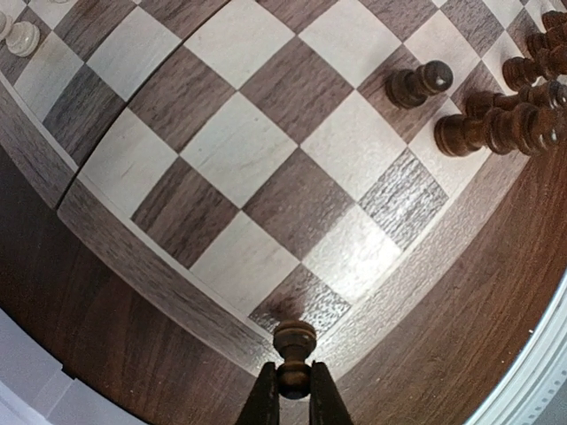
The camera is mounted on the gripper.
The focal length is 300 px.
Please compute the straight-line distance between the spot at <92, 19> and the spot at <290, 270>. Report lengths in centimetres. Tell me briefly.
Best guess: 13.1 cm.
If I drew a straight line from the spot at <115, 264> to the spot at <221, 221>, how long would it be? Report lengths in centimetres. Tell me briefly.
Somewhere around 4.7 cm.
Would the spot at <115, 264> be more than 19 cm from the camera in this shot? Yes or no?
No.
